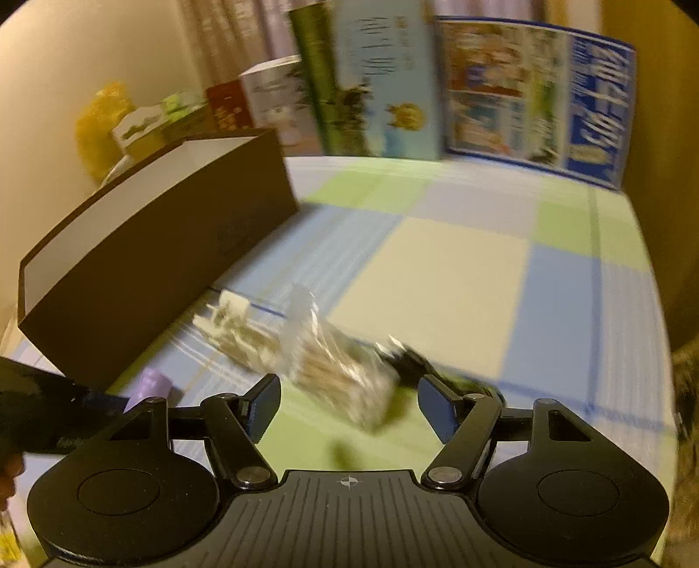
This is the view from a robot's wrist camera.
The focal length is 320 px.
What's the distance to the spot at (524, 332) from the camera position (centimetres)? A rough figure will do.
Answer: ~23 cm
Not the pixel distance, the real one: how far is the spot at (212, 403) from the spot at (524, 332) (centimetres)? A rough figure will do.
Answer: ~23 cm
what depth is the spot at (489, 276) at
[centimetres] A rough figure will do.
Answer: ~28 cm
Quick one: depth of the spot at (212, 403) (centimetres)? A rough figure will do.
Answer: ~9 cm
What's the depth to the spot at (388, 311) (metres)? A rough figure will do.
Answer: ~0.27 m
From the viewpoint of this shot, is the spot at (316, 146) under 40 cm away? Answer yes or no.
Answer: No
